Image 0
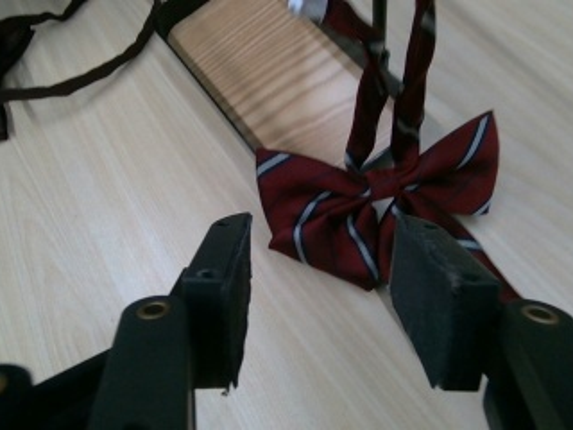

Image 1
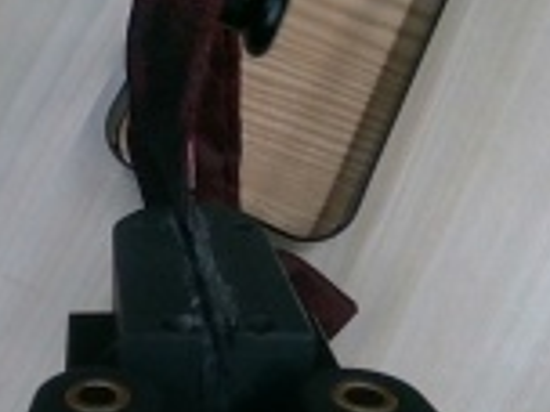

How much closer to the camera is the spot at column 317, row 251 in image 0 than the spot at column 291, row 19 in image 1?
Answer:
113mm.
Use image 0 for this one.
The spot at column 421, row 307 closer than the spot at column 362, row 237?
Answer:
Yes.
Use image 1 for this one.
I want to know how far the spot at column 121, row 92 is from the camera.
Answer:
311mm.
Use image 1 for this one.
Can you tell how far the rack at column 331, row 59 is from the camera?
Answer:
326mm.
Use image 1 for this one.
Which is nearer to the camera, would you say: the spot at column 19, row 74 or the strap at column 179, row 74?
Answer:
The strap at column 179, row 74.
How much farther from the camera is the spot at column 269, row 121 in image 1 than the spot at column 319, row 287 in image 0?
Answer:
84mm.
